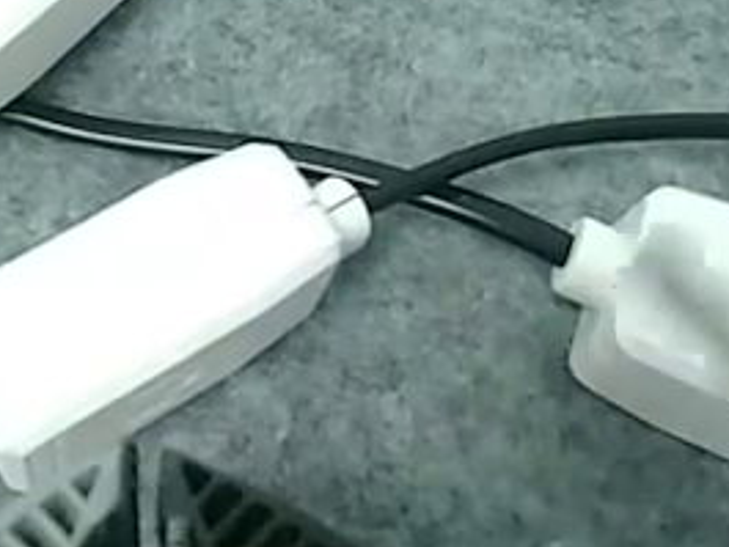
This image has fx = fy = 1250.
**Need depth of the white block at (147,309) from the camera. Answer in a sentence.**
The distance between the lens and the white block at (147,309) is 12.4 cm.

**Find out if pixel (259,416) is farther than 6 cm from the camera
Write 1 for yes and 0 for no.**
1

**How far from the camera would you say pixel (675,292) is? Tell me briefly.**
The range from the camera to pixel (675,292) is 14.8 cm.

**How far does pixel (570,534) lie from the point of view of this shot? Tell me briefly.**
Looking through the camera, pixel (570,534) is about 15.4 cm away.

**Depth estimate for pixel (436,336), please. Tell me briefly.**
Pixel (436,336) lies at roughly 15.6 cm from the camera.

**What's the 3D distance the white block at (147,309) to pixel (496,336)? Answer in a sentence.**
In the real scene, the white block at (147,309) and pixel (496,336) are separated by 5.2 cm, point to point.

